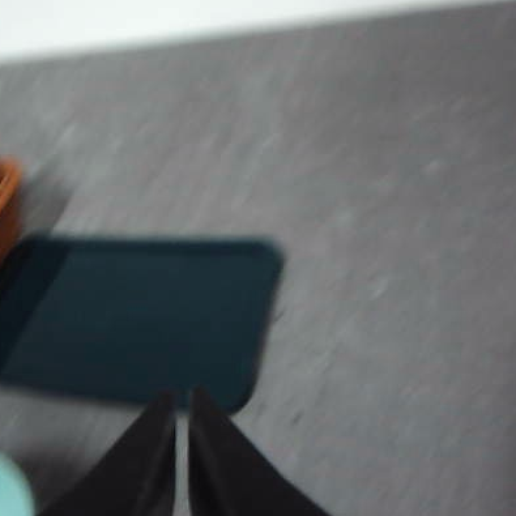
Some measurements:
<question>What's the forward offset of the dark tray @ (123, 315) from the fingertips along the tool axis? Use inches.</question>
<answer>12.9 inches more.</answer>
<question>The dark tray, left of the hand or right of it?</question>
<answer>Left!</answer>
